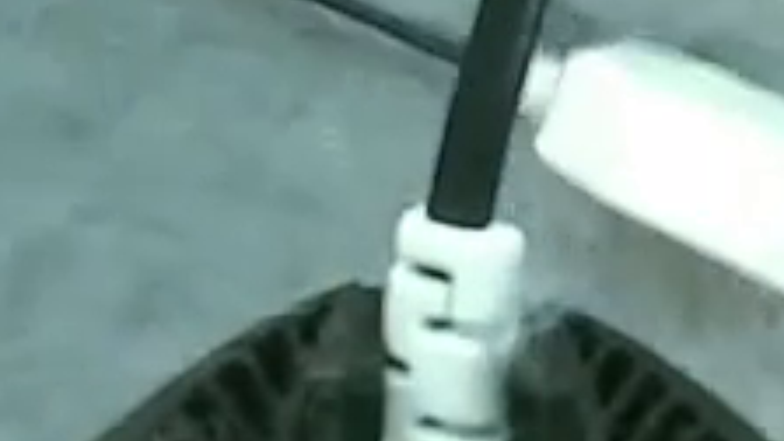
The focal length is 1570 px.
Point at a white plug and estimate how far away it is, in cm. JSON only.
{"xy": [712, 159], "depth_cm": 22.6}
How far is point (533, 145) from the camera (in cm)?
23.6
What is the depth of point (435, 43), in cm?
26.1
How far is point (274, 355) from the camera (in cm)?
12.0
